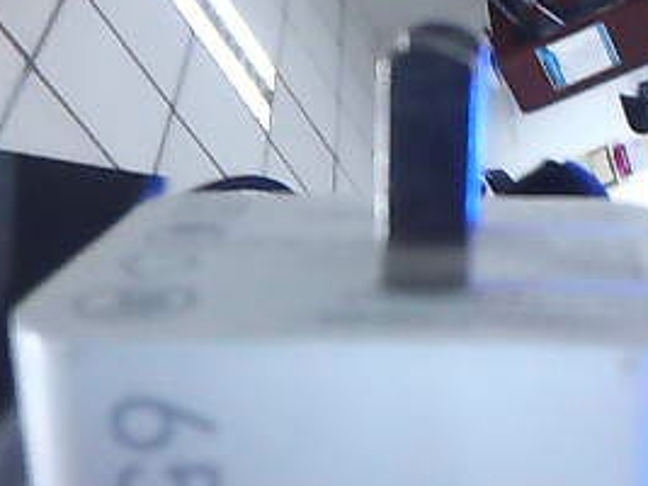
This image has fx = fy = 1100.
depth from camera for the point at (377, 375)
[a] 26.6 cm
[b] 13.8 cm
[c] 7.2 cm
c
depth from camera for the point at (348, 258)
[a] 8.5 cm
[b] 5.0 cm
a
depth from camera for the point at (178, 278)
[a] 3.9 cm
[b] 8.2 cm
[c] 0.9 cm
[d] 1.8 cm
b
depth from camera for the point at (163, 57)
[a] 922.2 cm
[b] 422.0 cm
b
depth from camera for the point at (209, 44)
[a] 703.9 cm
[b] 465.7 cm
b
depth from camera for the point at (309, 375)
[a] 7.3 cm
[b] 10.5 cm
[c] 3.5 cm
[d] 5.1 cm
a
